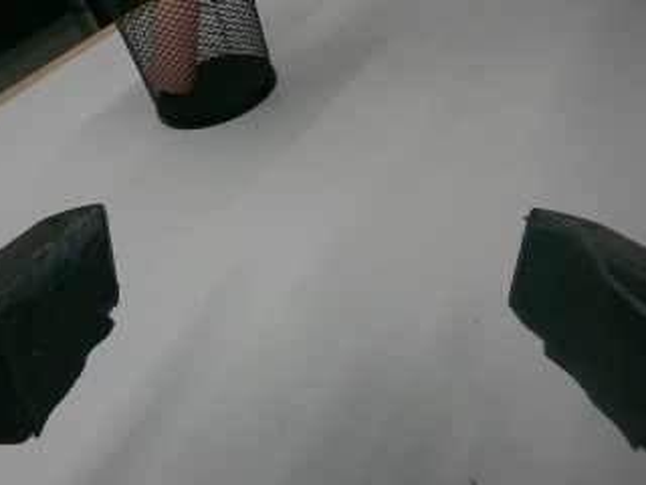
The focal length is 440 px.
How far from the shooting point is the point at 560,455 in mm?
117

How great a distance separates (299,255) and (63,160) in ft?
0.63

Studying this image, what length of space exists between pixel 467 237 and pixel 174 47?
184mm

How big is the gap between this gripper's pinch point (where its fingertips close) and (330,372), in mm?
46

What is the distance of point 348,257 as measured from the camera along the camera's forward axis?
17.4 centimetres

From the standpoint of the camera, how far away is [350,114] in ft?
0.80

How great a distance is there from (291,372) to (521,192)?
116 millimetres

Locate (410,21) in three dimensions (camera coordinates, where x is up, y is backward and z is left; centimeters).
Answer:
(15.3, -30.8, -6.0)

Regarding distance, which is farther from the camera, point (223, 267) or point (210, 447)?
point (223, 267)

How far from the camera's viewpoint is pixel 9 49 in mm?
1426

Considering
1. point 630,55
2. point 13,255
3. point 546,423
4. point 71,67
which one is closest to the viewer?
point 13,255

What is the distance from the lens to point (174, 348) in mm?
157

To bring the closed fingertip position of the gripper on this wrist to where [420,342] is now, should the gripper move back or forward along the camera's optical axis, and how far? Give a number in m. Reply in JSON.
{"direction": "forward", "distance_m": 0.032}

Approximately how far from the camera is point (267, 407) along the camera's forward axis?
13.7cm

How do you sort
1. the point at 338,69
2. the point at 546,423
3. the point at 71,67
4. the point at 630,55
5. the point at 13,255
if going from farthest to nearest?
the point at 71,67 → the point at 338,69 → the point at 630,55 → the point at 546,423 → the point at 13,255

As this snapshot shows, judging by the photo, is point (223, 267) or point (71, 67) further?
point (71, 67)

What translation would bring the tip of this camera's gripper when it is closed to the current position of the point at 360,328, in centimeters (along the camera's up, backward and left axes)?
(-2.3, -3.9, -1.3)

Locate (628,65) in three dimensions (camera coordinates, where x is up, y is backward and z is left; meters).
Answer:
(0.087, -0.229, -0.150)

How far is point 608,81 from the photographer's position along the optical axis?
0.22m

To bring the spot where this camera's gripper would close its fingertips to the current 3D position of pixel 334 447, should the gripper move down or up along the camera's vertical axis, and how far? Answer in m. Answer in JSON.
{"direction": "down", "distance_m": 0.052}

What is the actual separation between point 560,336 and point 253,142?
192mm

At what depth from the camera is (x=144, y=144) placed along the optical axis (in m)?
0.26

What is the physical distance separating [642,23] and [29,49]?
1.84 m

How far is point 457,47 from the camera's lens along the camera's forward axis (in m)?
0.27

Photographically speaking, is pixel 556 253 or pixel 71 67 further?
pixel 71 67

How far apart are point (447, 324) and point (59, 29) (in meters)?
1.93

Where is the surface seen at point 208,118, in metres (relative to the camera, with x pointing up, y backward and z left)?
(0.075, -0.259, 0.069)
